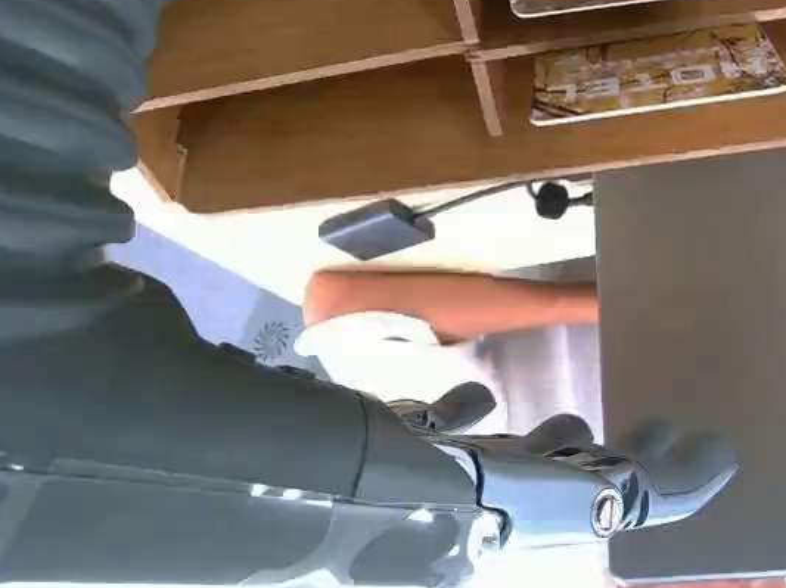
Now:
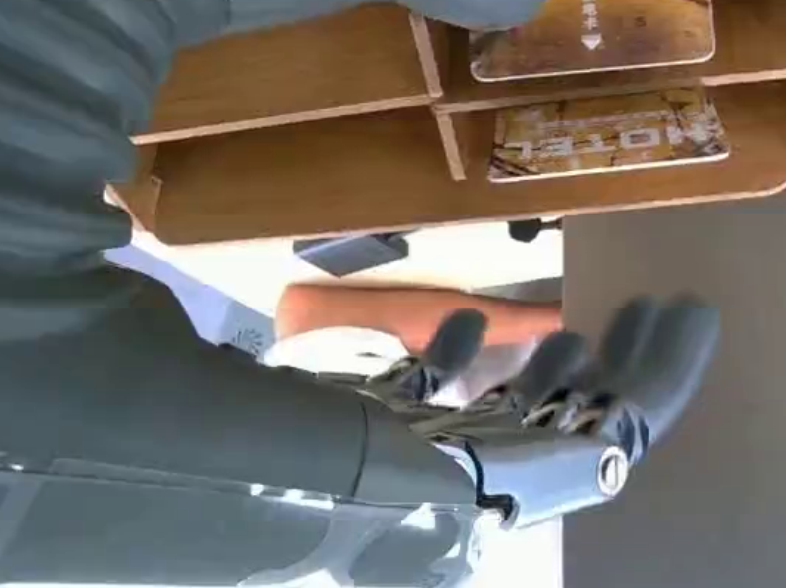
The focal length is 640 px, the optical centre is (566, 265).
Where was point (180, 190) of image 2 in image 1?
[206, 158]
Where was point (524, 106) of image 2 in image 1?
[564, 50]
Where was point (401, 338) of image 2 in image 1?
[430, 322]
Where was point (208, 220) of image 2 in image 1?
[235, 185]
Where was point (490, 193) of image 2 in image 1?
[527, 151]
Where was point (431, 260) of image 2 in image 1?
[457, 242]
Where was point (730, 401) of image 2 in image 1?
[776, 370]
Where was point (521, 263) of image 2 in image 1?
[548, 243]
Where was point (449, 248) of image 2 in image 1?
[475, 228]
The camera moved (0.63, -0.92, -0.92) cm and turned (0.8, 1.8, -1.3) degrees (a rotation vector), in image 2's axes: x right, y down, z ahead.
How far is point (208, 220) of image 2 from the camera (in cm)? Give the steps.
Match in image 1: (235, 185)
Lens distortion: small
Corrected for the turn = (235, 185) rotated by (-0.8, -1.8, 1.3) degrees = (212, 185)
Disparity in y = 185 - 220 = -35 px
Pixels from centre = 185 - 265 = -80 px
Depth = (focal length * move down - pixels from centre * move ahead) / disparity = (640 * (-0.92) - (-80) * (-0.92)) / (-35) = (-588.8 - 73.6) / (-35) = -662.4 / (-35) = 18.9 cm
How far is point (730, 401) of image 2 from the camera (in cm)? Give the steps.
Match in image 1: (776, 370)
Lens distortion: small
Corrected for the turn = (776, 370) rotated by (-0.8, -1.8, 1.3) degrees = (752, 383)
Disparity in x = 752 - 730 = 22 px
Pixels from centre = 752 - 566 = 186 px
Depth = (focal length * move right - pixels from centre * move ahead) / disparity = (640 * 0.63 - 186 * (-0.92)) / 22 = (403.2 - (-171.12)) / 22 = 574.32 / 22 = 26.1 cm
